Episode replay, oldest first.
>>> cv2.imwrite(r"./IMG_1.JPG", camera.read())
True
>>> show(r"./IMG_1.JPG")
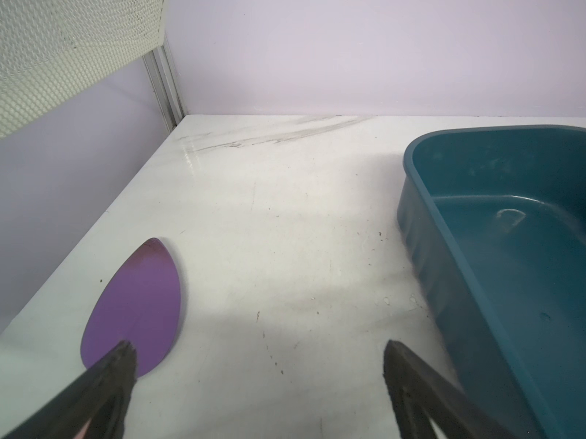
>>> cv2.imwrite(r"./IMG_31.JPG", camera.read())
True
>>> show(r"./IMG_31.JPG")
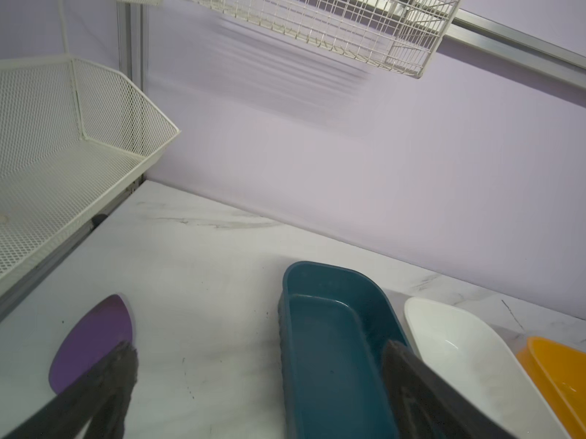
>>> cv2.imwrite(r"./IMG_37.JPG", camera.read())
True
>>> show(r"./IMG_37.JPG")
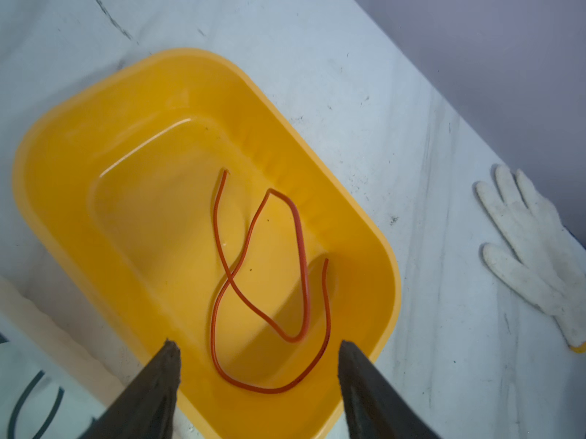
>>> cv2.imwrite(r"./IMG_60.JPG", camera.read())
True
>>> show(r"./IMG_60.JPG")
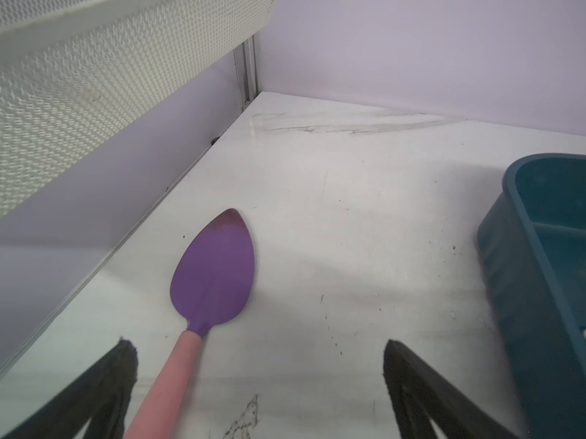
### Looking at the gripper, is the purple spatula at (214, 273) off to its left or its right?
left

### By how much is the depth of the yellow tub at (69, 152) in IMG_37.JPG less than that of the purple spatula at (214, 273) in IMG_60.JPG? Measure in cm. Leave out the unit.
5.3

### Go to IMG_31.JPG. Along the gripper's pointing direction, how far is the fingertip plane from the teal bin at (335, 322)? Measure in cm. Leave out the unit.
21.0

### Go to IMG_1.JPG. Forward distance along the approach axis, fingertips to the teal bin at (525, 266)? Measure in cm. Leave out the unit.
8.5

